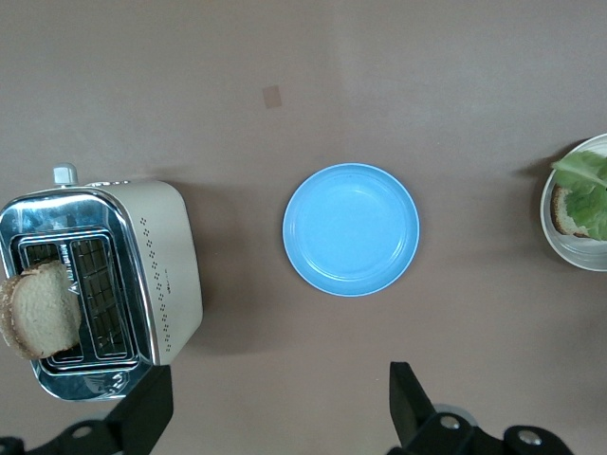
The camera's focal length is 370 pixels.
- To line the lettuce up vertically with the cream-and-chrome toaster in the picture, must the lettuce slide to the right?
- No
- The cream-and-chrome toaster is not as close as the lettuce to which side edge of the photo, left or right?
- Right
